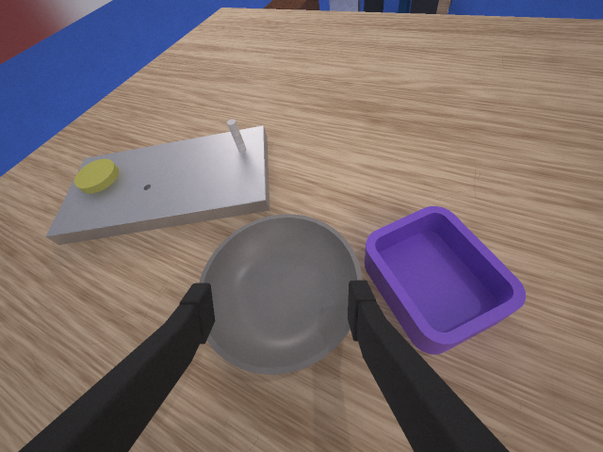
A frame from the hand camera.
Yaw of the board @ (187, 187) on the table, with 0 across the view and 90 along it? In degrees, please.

5

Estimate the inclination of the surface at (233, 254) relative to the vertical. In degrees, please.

40

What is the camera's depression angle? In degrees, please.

55

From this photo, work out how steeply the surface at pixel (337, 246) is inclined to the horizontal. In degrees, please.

56

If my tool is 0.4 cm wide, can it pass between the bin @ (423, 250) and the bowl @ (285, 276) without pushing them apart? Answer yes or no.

yes

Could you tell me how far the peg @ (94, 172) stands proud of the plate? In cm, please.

0.7

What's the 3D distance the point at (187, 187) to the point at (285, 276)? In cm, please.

11.6

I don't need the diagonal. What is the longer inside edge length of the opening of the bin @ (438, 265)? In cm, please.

6.1

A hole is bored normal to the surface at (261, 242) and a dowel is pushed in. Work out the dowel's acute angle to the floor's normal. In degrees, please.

43

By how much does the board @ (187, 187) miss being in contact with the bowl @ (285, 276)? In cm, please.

2.4

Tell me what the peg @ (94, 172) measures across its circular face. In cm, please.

3.5

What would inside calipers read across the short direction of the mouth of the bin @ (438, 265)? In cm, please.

4.8

